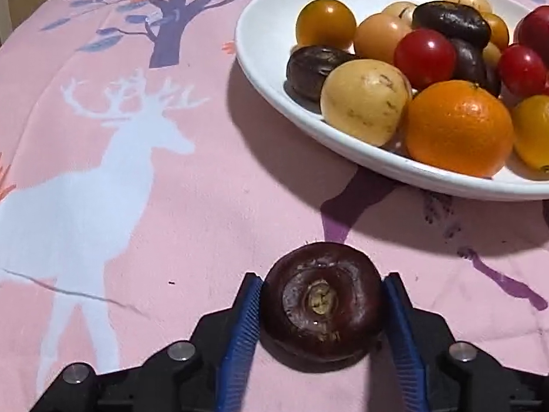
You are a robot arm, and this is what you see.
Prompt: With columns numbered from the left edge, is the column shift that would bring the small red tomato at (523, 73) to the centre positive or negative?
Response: Negative

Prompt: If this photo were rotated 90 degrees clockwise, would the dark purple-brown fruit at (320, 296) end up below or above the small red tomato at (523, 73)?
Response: Above

